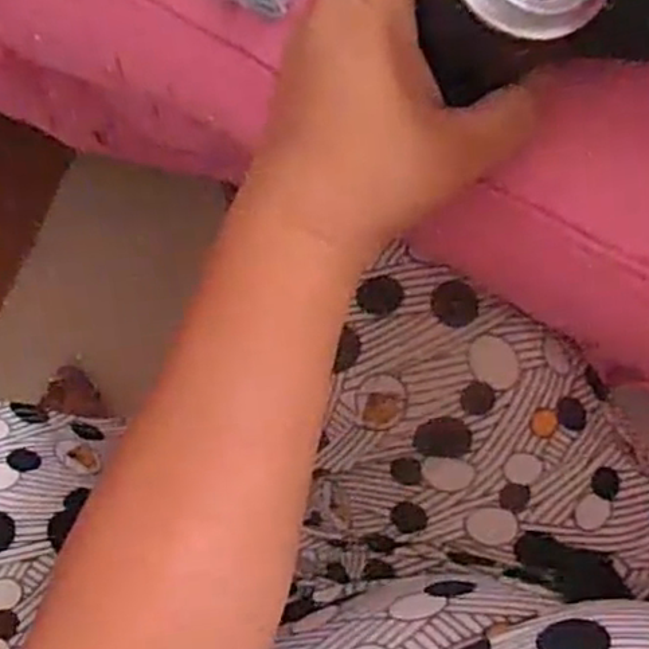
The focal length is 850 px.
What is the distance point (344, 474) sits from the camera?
1.373 ft

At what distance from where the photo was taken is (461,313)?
0.401 m

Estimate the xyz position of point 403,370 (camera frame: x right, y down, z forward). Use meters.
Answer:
(0.037, 0.023, 0.400)

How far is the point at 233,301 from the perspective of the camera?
11.93 inches

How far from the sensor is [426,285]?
0.403m

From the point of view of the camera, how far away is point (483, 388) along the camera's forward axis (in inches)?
15.51

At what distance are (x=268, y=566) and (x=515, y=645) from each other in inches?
3.58

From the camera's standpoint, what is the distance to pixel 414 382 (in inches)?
15.69

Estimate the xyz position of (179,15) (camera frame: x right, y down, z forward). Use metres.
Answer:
(-0.062, -0.130, 0.376)

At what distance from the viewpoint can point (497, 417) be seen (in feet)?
1.282

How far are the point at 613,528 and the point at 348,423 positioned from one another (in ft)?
0.432

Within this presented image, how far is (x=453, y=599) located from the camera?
1.149 ft

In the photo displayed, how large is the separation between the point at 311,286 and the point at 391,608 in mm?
145

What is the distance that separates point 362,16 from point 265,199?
0.069 meters

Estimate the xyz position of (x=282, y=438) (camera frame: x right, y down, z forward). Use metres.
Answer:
(-0.015, 0.042, 0.302)

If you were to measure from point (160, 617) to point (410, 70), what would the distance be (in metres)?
0.205

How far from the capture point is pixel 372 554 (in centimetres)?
41.8
